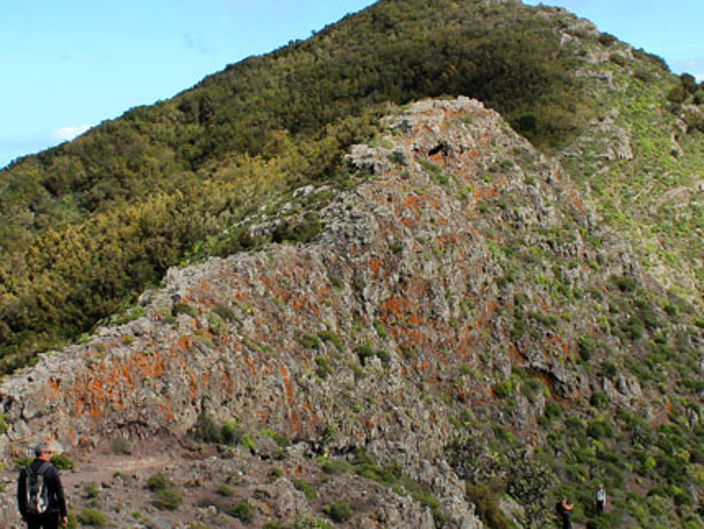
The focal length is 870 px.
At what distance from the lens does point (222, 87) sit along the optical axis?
1788 inches

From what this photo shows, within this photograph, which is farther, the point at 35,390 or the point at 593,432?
the point at 593,432

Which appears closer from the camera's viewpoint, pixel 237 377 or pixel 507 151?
pixel 237 377

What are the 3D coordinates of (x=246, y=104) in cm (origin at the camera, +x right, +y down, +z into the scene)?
(-497, -762, 4084)

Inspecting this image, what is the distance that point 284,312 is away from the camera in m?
18.1

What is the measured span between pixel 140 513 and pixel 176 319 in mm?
4751

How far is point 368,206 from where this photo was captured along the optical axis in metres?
20.9

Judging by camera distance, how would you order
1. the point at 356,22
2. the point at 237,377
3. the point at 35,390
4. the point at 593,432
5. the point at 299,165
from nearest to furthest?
the point at 35,390 → the point at 237,377 → the point at 593,432 → the point at 299,165 → the point at 356,22

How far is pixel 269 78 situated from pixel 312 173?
2185cm

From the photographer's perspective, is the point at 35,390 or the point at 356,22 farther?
the point at 356,22

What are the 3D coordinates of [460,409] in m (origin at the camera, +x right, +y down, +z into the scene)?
(2.45, 3.25, 20.00)

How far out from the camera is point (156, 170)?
35.1m

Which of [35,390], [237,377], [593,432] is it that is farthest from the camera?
[593,432]

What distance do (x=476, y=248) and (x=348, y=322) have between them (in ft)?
16.7

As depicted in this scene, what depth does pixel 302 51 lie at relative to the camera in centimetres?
4920

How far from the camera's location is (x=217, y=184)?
84.9ft

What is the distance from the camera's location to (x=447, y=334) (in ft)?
68.0

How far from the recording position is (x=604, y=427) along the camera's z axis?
21.6 m

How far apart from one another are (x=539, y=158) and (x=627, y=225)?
5234 millimetres

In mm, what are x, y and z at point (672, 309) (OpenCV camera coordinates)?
(9454, 1281, 26085)

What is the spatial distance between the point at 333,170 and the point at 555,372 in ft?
25.2

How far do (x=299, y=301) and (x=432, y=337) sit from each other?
3.64 meters

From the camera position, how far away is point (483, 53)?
39702 mm
